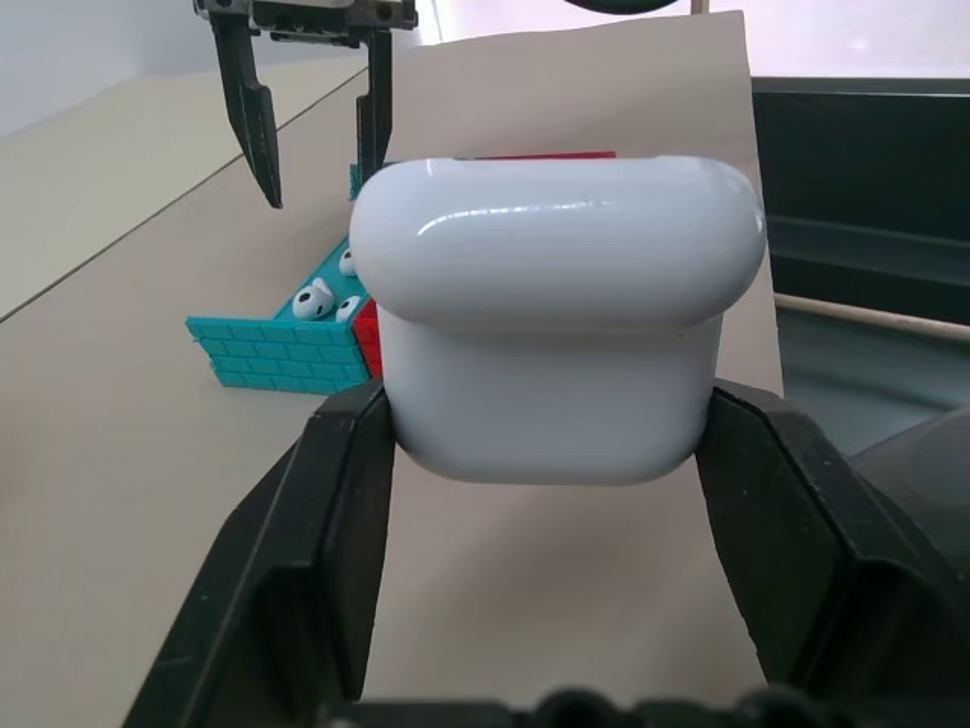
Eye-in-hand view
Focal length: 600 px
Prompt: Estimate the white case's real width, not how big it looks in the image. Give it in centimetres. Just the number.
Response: 4.5

